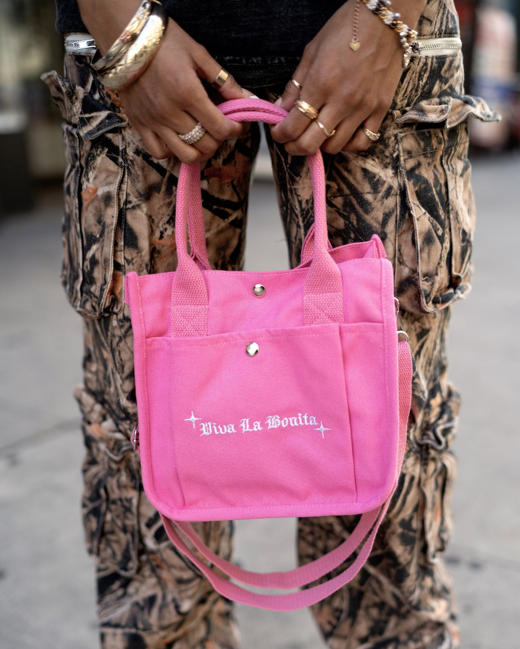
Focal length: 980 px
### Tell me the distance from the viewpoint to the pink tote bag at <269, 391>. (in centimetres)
79.6 cm

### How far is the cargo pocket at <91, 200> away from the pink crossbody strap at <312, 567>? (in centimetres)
38.3 cm

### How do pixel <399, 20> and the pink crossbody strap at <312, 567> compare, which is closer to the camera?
Pixel <399, 20>

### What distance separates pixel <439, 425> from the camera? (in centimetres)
91.0 cm

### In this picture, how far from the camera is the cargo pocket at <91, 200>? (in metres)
0.859 m

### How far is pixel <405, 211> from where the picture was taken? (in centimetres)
83.2 cm

